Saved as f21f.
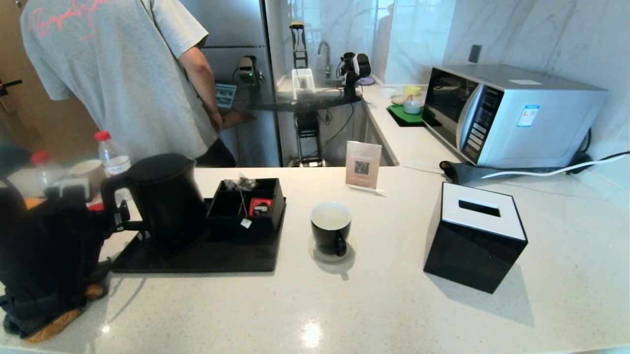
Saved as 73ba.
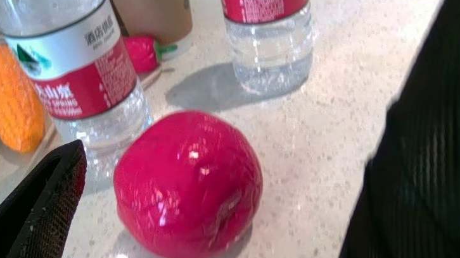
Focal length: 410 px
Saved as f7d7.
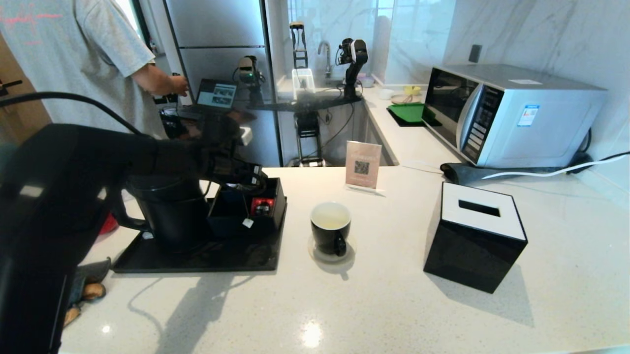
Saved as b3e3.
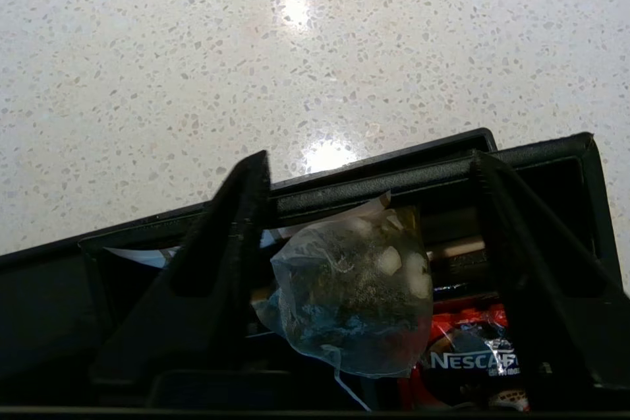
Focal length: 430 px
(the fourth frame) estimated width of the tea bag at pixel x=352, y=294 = 4.7cm.
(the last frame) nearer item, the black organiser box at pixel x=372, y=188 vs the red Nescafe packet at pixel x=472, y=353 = The black organiser box.
